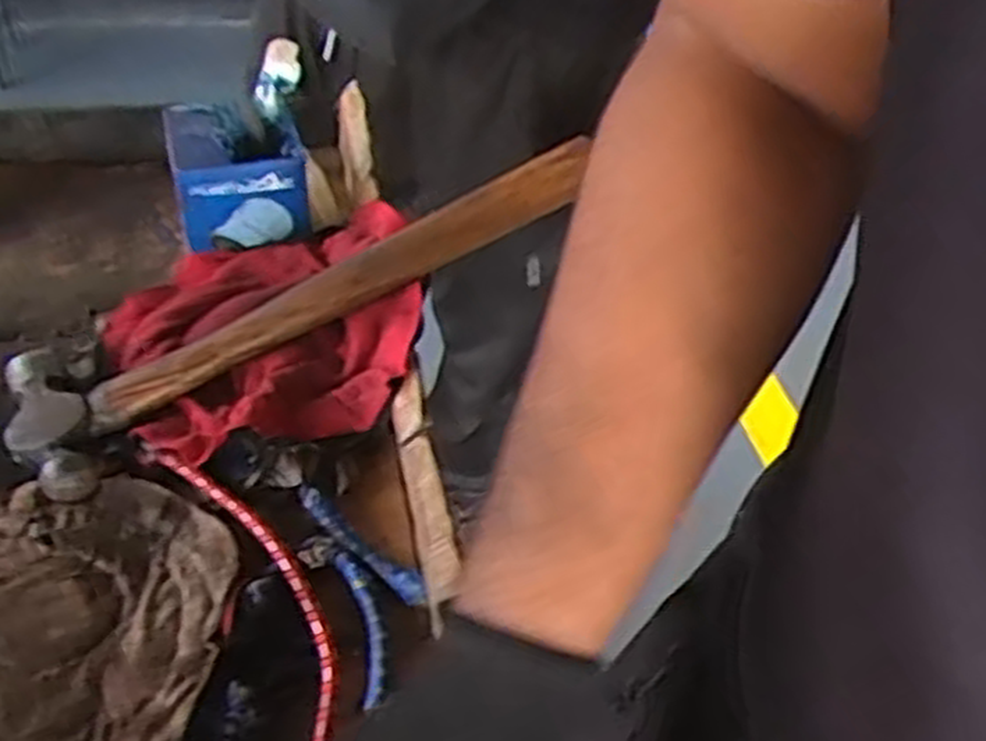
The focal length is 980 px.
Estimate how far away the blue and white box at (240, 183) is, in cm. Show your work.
Edges: (171, 175), (306, 175)
Physical span ≈ 8.5 cm
Span in the image = 306 - 171 = 135 px
Depth = focal length · physical span / span in the image = 980 · 8.5 / 135 = 61.7 cm
